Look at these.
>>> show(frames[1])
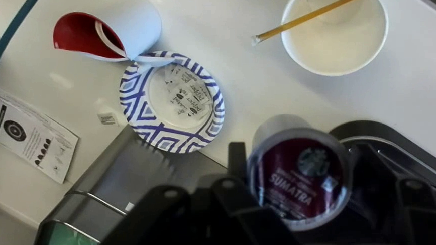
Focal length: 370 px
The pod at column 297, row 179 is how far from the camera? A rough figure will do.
Somewhere near 161 millimetres.
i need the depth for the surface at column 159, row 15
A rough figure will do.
Estimated at 475 millimetres.
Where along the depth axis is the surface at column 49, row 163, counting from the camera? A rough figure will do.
Depth: 680 millimetres.
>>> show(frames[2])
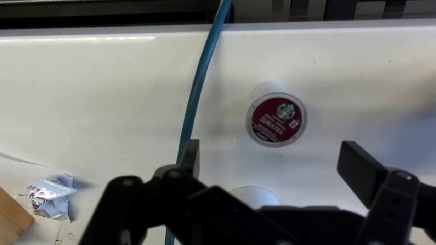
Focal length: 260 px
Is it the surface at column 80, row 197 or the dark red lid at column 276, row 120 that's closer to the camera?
Looks like the dark red lid at column 276, row 120.
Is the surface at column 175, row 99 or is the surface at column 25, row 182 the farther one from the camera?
The surface at column 25, row 182 is deeper.
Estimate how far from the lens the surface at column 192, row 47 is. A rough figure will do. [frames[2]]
Looks like 224 millimetres.
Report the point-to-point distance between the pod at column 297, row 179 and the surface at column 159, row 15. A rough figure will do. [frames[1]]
Roughly 369 millimetres in a straight line.
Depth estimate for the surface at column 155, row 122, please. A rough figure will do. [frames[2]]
Somewhere near 261 millimetres.
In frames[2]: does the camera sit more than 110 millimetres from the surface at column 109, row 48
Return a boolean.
True
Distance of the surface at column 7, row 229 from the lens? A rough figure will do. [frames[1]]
679 millimetres or so.
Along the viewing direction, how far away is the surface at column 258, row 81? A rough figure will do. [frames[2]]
The depth is 234 millimetres.
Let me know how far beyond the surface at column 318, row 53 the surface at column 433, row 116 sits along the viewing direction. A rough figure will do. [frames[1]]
82 millimetres, approximately.
